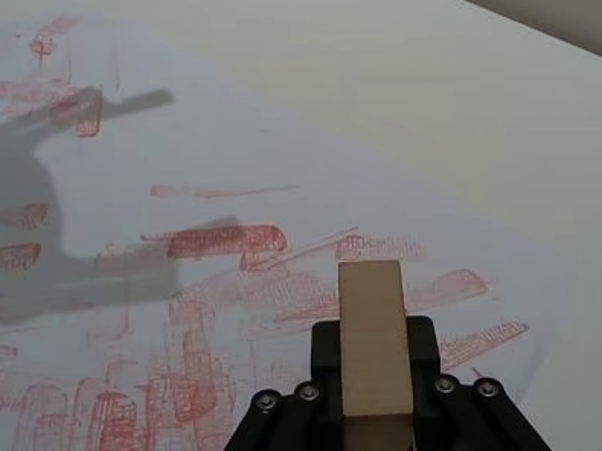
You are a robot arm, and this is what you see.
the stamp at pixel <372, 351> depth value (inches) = 5.9
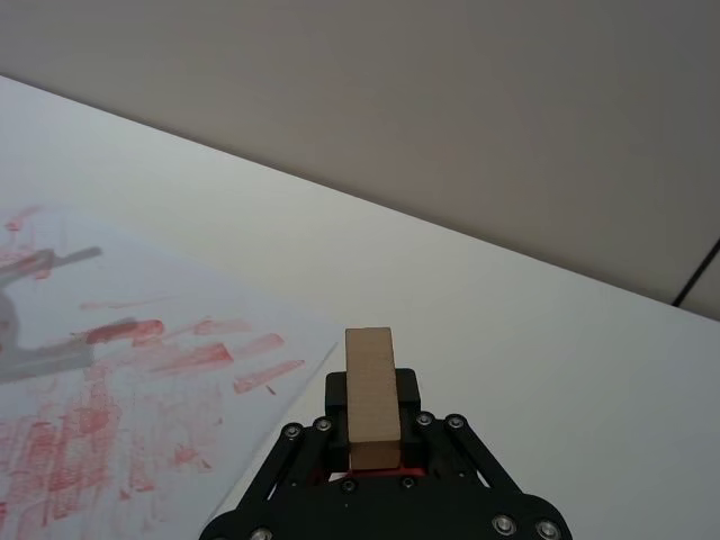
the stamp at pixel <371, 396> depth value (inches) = 5.9
